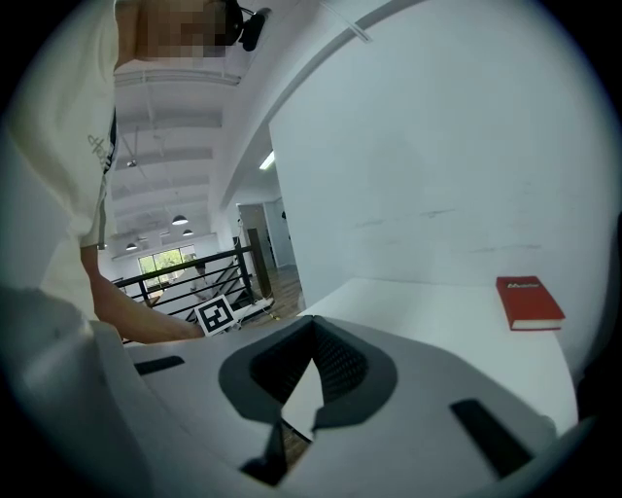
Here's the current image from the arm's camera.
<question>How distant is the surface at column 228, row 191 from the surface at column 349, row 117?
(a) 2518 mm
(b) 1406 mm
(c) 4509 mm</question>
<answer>a</answer>
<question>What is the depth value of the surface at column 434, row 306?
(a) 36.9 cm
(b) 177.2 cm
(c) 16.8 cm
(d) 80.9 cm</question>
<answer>a</answer>
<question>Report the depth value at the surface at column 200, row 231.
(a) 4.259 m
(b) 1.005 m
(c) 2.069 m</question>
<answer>a</answer>
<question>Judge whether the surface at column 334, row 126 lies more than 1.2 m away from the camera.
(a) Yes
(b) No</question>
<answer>b</answer>
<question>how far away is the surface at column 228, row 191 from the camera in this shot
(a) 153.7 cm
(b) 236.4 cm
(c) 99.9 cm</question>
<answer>b</answer>
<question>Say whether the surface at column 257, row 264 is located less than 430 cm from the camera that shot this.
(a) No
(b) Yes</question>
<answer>b</answer>
